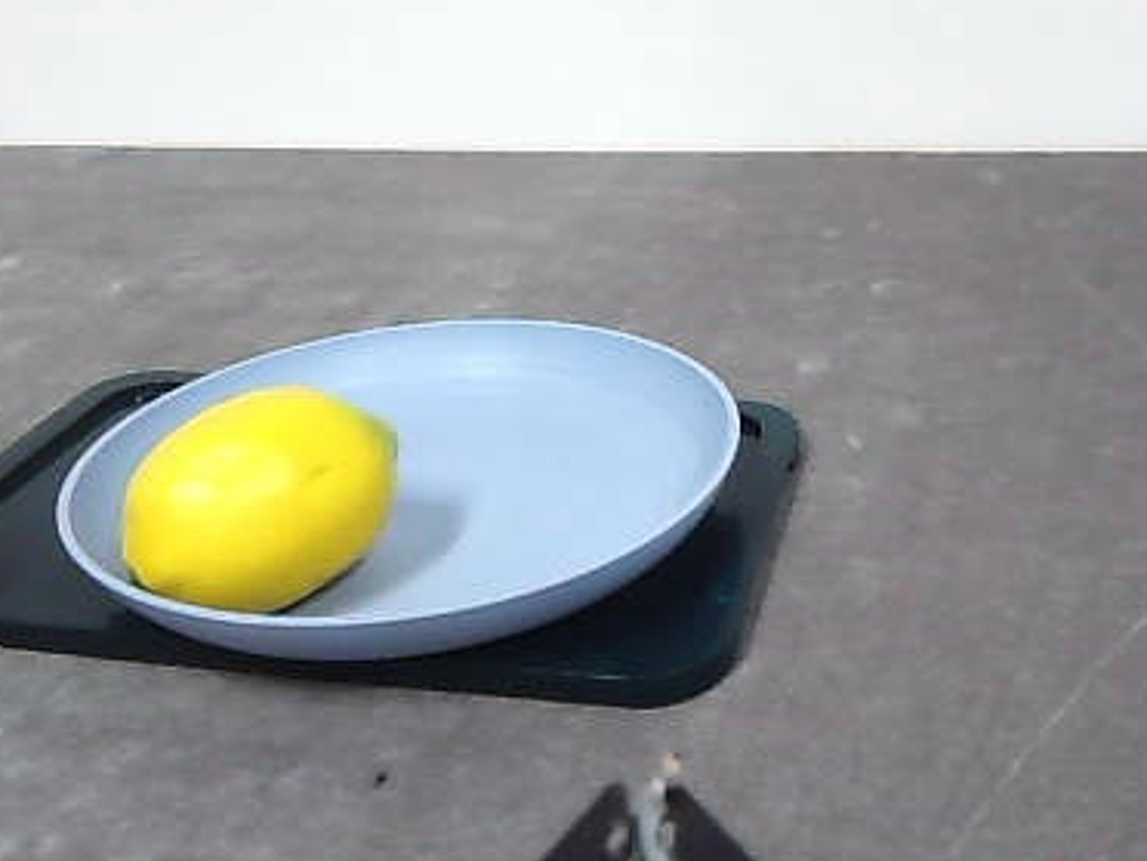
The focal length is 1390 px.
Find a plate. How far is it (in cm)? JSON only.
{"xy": [568, 449], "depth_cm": 45.0}
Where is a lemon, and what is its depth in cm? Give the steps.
Position in the image: (266, 492)
Edges: (127, 498), (393, 498)
Span in the image = 393 - 127 = 266 px
Physical span ≈ 6.7 cm
Distance = focal length · physical span / span in the image = 1390 · 6.7 / 266 = 35.0 cm
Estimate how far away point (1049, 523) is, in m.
0.413
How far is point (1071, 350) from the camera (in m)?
0.516
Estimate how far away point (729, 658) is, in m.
0.361
